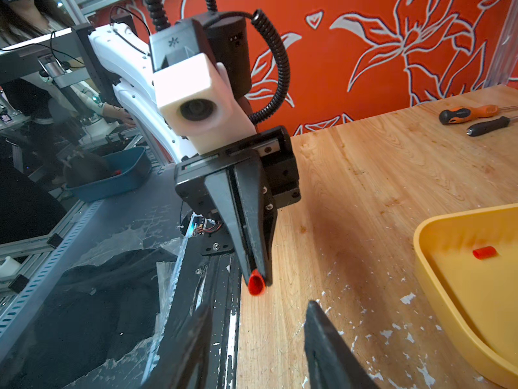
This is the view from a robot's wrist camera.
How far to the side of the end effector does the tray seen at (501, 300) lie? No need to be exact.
Right: 29 cm.
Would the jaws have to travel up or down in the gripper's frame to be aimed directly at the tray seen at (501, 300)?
Down.
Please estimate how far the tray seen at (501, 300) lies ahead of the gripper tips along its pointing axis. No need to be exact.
12 cm.
